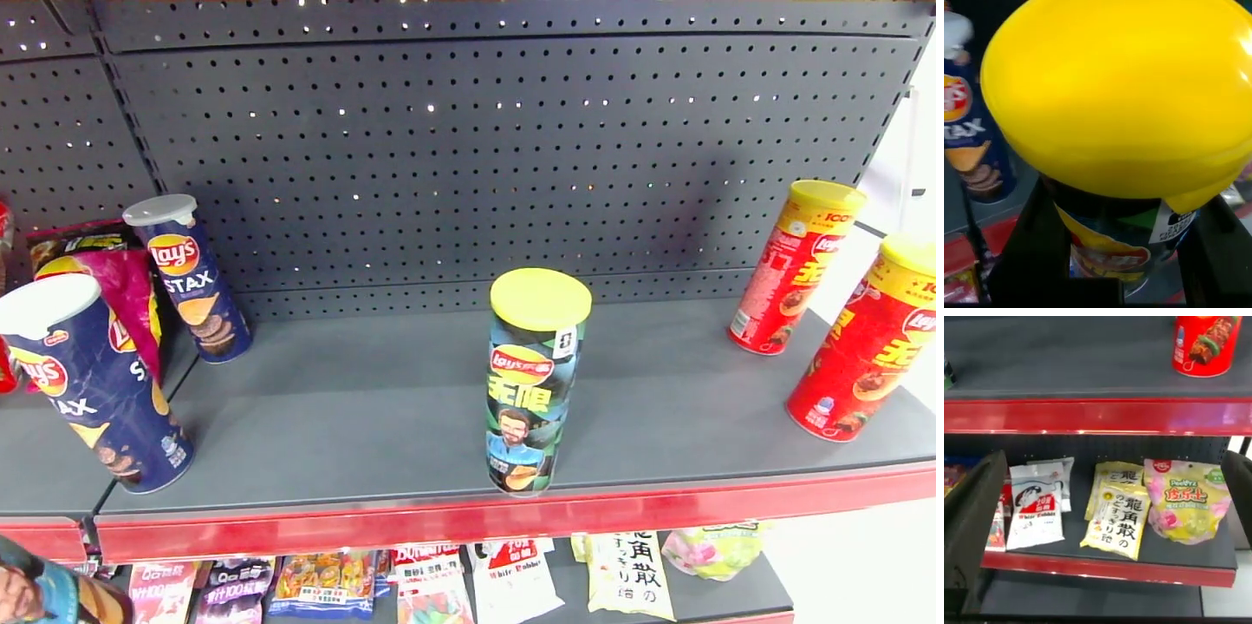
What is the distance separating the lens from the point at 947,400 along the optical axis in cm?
32.4

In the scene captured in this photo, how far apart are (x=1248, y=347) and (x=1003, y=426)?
31.5cm

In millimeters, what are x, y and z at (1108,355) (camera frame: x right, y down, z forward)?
(14, -151, 371)

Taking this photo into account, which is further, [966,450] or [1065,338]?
[966,450]

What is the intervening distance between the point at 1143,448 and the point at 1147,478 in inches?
8.19

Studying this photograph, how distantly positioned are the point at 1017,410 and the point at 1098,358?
133 mm

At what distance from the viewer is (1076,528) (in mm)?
678

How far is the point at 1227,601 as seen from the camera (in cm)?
102.0

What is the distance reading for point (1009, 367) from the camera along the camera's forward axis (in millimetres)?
373

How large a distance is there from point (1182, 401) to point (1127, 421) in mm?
59

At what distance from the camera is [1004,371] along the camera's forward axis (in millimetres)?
366

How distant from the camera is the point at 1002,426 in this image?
0.326 meters

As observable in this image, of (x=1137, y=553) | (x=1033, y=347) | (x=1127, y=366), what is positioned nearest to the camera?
(x=1127, y=366)

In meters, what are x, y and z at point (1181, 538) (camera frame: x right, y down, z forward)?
(0.184, 0.152, 0.623)

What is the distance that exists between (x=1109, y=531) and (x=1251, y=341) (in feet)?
1.473

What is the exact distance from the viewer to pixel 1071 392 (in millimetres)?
307

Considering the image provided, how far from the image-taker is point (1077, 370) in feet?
1.144

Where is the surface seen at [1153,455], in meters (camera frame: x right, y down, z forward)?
(0.151, -0.041, 0.774)

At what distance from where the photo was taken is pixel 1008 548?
65.6cm

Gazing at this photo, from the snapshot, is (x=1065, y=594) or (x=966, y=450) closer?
(x=966, y=450)

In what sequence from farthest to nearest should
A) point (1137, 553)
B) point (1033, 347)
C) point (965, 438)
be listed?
point (965, 438) → point (1137, 553) → point (1033, 347)

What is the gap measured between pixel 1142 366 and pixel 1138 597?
833mm

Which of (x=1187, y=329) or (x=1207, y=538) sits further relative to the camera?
(x=1207, y=538)
